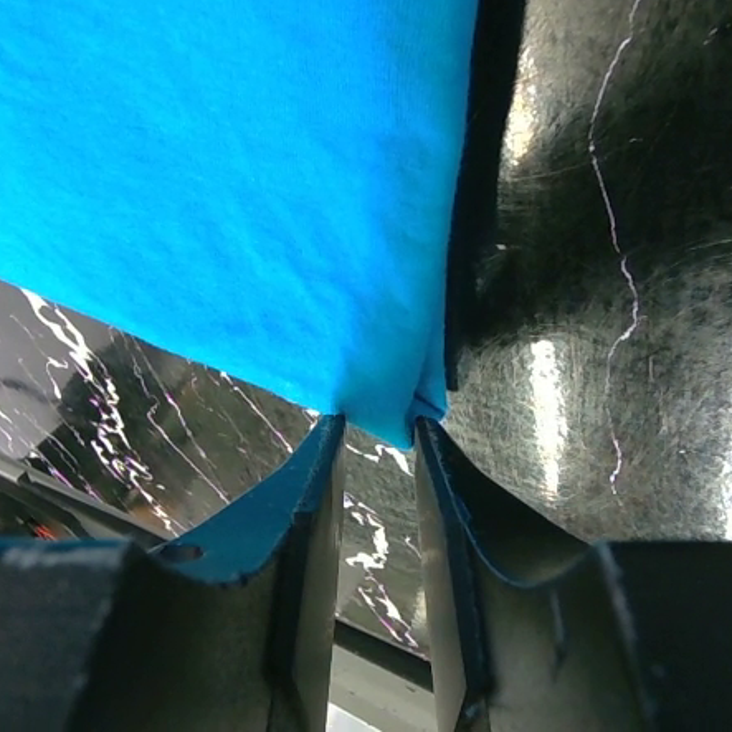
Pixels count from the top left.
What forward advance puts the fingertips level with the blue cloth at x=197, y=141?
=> 3.6 centimetres
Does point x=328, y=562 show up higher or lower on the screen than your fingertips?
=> lower
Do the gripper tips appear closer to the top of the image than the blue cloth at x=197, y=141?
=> no
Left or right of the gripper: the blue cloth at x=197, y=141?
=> left
